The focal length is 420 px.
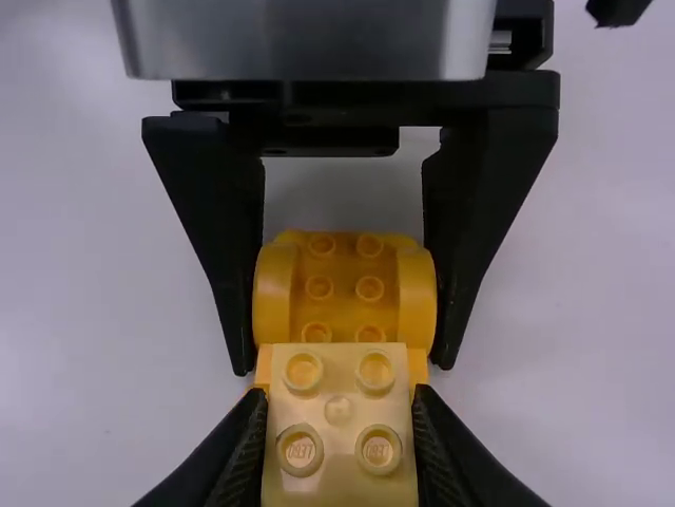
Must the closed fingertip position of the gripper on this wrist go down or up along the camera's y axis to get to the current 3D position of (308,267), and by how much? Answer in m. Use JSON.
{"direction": "up", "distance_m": 0.032}

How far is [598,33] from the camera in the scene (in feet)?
0.803

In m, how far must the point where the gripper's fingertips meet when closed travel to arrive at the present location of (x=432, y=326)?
0.042

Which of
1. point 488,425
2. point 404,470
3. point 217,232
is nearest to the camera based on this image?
point 404,470

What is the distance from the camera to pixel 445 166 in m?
0.134

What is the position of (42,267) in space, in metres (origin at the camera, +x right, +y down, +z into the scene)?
(-0.118, 0.004, 0.163)

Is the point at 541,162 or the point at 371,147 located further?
the point at 371,147

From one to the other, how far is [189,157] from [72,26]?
0.218 m

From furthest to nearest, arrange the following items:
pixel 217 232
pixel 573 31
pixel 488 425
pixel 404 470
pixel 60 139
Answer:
pixel 573 31 > pixel 60 139 > pixel 488 425 > pixel 217 232 > pixel 404 470

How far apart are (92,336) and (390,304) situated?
0.108 meters

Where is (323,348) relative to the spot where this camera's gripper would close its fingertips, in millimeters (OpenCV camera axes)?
(-4, -13, 5)

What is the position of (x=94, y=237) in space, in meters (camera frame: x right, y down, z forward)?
(-0.101, -0.009, 0.170)

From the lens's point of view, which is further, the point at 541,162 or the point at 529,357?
the point at 529,357

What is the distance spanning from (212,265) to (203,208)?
0.055ft

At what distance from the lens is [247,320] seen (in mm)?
125

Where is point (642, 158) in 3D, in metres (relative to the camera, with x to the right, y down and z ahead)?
(0.145, -0.047, 0.195)

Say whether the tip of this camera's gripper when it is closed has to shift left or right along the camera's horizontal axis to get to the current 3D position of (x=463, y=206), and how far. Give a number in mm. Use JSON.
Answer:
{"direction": "right", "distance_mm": 33}

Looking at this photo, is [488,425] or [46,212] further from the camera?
[46,212]

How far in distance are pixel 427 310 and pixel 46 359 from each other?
0.133 metres

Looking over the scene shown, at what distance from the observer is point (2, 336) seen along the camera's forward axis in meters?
0.149

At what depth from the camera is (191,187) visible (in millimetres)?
105

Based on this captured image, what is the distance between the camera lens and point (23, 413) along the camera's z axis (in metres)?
0.136

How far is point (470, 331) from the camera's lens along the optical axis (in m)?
0.151

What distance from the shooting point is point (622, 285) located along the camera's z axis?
0.161 meters

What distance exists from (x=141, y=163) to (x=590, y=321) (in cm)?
20.1

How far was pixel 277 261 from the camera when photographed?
5.00 inches

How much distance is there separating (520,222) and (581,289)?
3.6 cm
